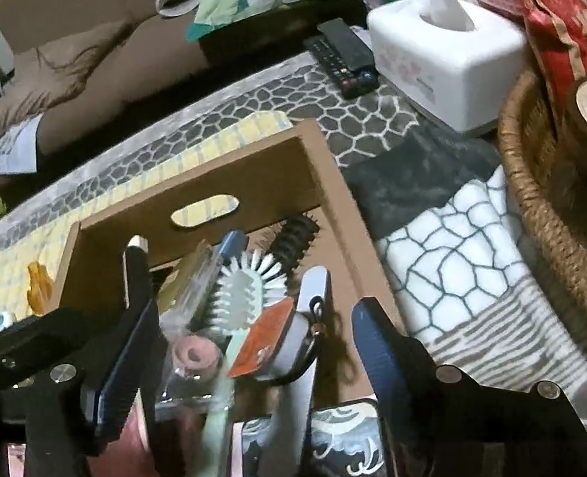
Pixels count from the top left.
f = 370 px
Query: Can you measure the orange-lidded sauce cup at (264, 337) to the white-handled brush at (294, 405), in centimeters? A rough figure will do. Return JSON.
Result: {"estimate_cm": 4}
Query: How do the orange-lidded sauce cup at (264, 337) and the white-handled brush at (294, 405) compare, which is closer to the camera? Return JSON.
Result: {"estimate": "white-handled brush"}
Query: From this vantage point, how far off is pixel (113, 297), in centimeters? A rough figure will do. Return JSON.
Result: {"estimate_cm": 30}
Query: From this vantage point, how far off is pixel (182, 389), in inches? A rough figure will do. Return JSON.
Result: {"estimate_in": 8}
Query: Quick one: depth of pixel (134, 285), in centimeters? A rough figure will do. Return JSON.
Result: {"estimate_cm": 24}
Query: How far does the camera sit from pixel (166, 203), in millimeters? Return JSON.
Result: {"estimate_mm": 285}
